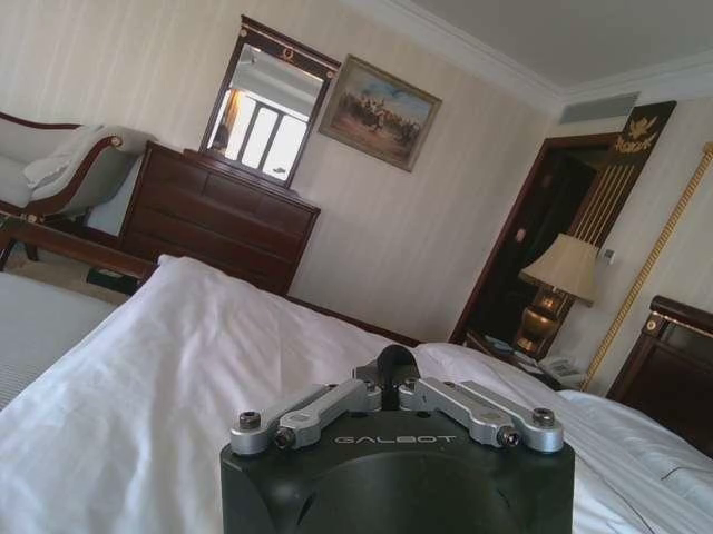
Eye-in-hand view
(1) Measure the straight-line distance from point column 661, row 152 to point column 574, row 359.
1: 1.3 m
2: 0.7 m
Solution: 1
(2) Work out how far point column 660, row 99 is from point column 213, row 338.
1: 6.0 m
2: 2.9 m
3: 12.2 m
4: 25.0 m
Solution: 2
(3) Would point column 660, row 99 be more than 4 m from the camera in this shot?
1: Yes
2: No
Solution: 2
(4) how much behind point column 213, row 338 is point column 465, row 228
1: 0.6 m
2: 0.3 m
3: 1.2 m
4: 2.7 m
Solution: 4
